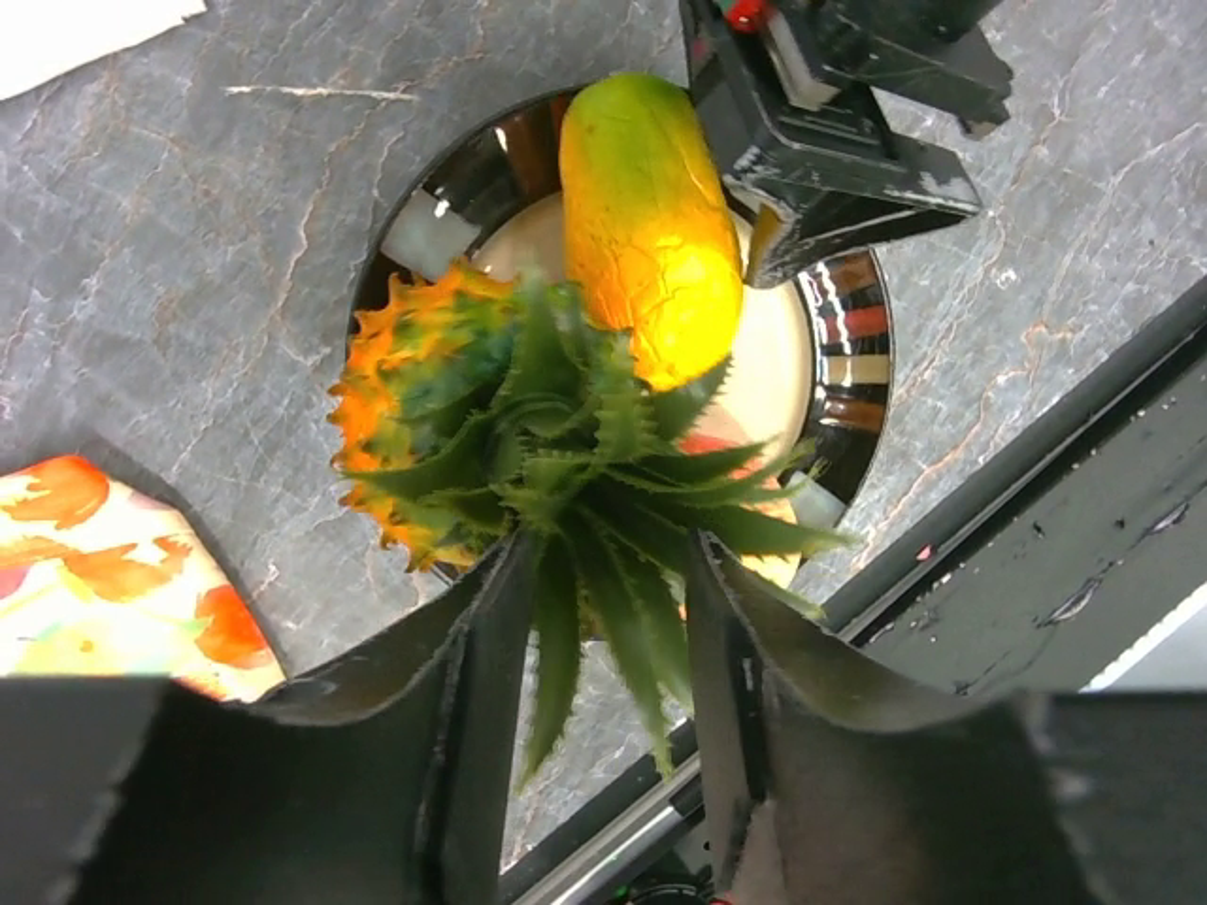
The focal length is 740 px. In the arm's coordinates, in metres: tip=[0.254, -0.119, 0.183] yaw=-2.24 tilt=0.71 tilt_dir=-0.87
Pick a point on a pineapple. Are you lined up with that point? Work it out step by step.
Pineapple: at (446, 366)
Where the gripper would land if it went straight down: (595, 526)
Gap right in the picture ≈ -0.032 m
Gap up in the picture ≈ 0.034 m
Picture right, in the arm's axes = (cos(yaw), sin(yaw)) = (cos(-2.24), sin(-2.24)) = (-0.620, -0.784)
Picture up, in the arm's axes = (-sin(yaw), cos(yaw)) = (0.784, -0.620)
Move = gap right × picture right + gap up × picture up = -0.032 × (-0.620, -0.784) + 0.034 × (0.784, -0.620) = (0.046, 0.004) m
Target = tip + move = (0.254, -0.119) + (0.046, 0.004) = (0.300, -0.115) m
Length of the move = √(0.046² + 0.004²) = 0.046 m
Lined up (within 0.02 m)? 0.046 ≥ 0.02, so no
